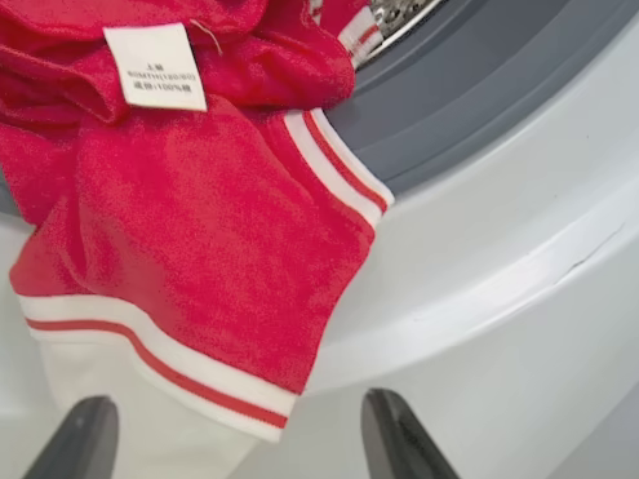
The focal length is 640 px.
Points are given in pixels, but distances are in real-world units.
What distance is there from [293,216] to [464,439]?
0.22m

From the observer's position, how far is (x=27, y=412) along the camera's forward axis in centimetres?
22.0

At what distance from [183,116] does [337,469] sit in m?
0.22

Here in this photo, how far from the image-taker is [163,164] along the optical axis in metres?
0.17

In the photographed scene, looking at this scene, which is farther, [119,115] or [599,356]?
[599,356]

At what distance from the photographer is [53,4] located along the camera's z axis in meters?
0.18

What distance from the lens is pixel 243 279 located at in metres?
0.16

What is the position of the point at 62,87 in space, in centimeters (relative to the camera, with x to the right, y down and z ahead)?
(-7.3, -4.3, 17.7)

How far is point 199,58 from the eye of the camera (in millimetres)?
204

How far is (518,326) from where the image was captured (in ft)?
0.94

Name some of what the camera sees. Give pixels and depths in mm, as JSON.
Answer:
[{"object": "hanging clothes", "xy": [181, 226], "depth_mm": 158}]

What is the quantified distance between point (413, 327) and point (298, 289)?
0.13 meters

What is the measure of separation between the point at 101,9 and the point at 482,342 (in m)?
0.20

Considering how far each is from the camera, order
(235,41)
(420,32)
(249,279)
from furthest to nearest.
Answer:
(420,32) > (235,41) > (249,279)

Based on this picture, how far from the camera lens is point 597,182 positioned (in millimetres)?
272

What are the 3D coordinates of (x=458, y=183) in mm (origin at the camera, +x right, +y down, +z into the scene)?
(52, -21, 252)

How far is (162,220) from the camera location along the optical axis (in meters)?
0.16

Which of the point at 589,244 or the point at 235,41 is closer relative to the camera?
the point at 235,41
